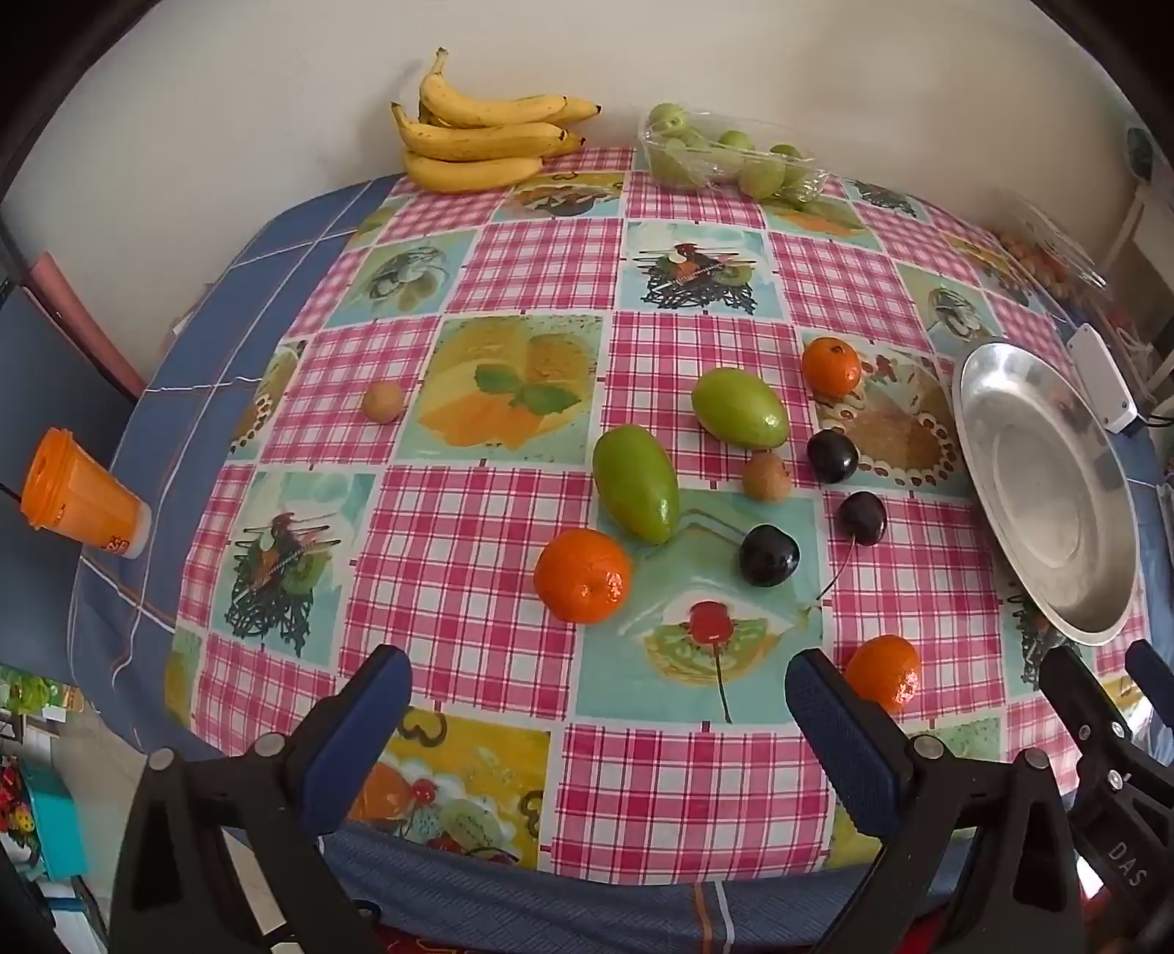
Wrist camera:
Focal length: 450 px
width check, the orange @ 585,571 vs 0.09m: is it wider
nope

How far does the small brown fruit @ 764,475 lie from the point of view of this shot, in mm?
approx. 201mm

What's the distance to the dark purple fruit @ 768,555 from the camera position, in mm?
approx. 188mm

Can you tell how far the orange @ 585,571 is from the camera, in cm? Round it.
approx. 18cm

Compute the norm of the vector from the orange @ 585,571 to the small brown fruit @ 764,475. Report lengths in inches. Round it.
approx. 4in

